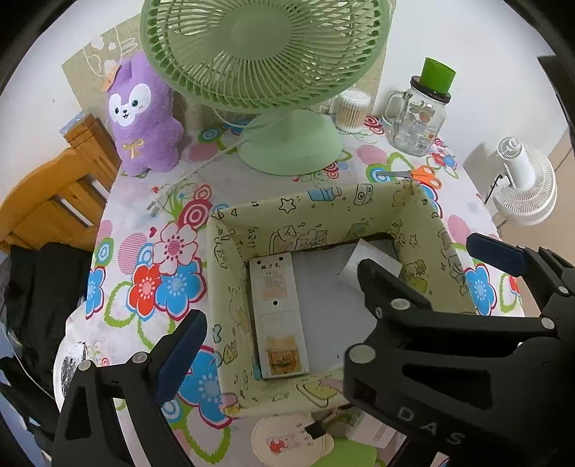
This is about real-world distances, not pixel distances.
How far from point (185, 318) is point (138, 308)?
193mm

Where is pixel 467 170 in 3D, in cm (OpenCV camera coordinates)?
(66.9, -30.1, 58.8)

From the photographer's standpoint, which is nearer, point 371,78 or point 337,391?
point 337,391

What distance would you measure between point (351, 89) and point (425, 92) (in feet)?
0.449

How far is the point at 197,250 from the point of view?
259 mm

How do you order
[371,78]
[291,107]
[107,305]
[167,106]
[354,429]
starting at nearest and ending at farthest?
[354,429] < [291,107] < [107,305] < [167,106] < [371,78]

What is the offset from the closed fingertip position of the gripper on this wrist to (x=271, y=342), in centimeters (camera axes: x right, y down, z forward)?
(-1.6, 4.9, 5.8)

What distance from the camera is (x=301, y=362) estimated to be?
179 millimetres

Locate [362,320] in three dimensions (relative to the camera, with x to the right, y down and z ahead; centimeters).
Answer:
(7.7, 7.3, 21.5)

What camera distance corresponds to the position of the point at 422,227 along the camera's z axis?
181 millimetres

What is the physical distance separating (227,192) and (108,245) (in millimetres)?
215

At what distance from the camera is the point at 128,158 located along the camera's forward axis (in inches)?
10.74

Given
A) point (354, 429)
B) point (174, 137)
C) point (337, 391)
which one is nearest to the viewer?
point (337, 391)

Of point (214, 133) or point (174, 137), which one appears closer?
point (174, 137)

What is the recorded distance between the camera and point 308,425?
0.165m

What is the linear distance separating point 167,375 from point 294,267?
182mm

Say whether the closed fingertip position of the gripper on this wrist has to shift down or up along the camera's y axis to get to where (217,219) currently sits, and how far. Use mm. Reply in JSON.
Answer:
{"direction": "up", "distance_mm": 59}

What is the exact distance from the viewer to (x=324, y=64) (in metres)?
0.131

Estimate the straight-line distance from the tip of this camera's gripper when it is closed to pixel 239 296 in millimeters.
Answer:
65

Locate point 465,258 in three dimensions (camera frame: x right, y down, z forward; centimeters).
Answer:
(25.9, 1.1, 24.9)

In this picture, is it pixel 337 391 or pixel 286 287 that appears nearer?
pixel 337 391

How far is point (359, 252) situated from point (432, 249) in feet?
0.244

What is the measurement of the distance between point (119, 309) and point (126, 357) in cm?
6.5

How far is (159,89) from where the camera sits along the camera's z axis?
21.8 cm

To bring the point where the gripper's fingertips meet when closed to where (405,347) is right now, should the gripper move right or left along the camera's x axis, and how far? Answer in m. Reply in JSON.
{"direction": "right", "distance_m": 0.038}

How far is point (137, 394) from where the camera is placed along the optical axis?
49 mm

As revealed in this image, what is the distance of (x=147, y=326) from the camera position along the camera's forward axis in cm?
21.7
